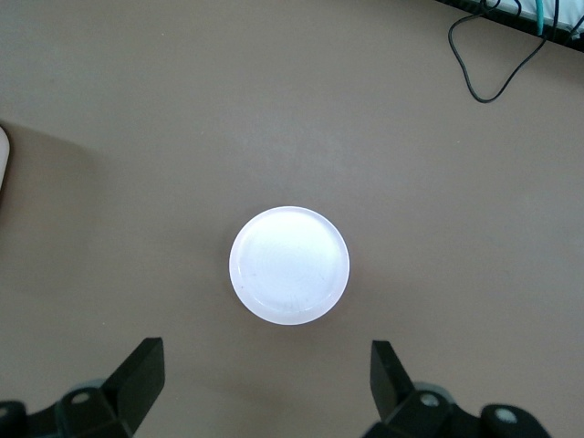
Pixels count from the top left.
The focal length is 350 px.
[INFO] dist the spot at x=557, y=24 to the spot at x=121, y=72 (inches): 26.6
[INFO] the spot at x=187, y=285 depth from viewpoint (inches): 22.4
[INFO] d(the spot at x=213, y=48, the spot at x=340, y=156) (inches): 10.2
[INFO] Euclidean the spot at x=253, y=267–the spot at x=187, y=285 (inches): 4.4
